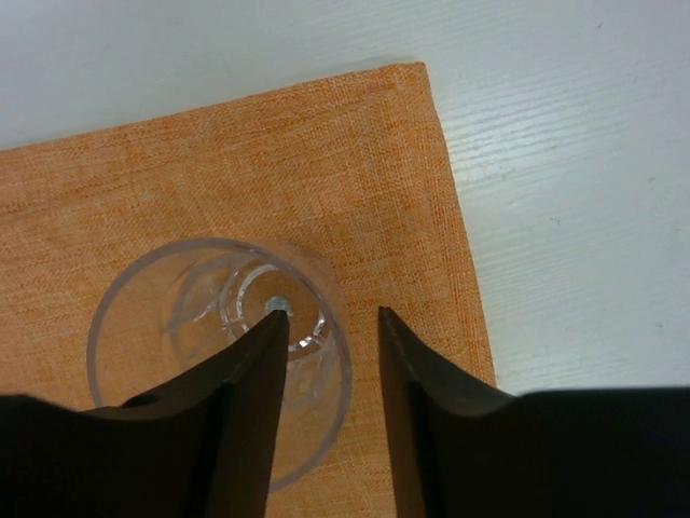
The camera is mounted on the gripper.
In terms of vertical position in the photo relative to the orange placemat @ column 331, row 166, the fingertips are further down.
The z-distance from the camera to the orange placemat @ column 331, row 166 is 20 cm.
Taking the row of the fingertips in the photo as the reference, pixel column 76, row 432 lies below it.
